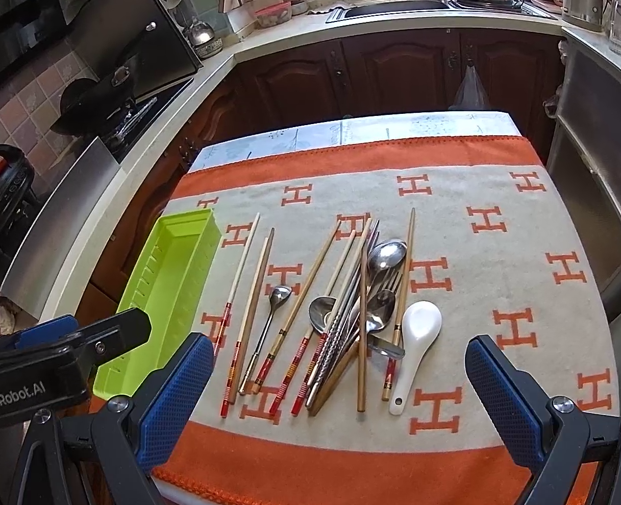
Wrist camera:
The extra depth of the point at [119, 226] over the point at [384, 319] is 20.7 cm.
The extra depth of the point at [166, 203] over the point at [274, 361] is 32.1 cm.
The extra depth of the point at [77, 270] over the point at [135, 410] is 32.9 cm.
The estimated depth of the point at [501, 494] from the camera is 17.4 cm.
